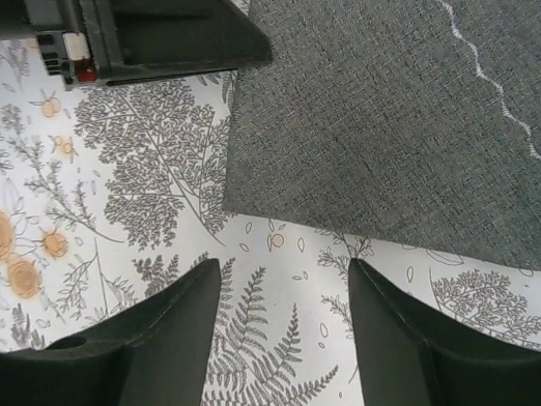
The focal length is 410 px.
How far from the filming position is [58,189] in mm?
284

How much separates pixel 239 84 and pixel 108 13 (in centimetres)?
8.2

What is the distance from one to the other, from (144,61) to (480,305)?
0.661ft

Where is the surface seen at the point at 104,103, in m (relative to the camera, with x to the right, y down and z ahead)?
(-0.108, -0.065, 0.269)

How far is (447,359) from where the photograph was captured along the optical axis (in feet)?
0.19

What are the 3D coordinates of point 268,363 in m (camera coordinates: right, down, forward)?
(-0.001, 0.098, 0.245)

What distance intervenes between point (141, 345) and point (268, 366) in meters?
0.19

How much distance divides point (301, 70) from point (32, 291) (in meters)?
0.24

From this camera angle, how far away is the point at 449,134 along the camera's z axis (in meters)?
0.20

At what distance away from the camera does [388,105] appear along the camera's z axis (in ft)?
0.69

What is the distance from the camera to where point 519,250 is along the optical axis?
0.20 metres

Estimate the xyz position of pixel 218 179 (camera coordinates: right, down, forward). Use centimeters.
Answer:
(-3.1, -1.4, 24.8)

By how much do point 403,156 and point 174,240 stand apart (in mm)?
147

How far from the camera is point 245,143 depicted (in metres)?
0.23

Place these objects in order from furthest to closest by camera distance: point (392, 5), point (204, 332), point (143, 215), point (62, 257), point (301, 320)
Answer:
point (62, 257) → point (143, 215) → point (301, 320) → point (392, 5) → point (204, 332)

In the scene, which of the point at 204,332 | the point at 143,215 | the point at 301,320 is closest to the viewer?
the point at 204,332

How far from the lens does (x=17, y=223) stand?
0.972ft

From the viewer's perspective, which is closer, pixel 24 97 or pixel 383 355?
pixel 383 355

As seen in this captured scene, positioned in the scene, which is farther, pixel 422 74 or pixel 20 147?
pixel 20 147

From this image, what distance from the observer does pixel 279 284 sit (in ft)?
0.79

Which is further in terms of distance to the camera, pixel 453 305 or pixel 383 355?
pixel 453 305

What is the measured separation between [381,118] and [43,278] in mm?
254

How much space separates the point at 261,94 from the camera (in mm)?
222
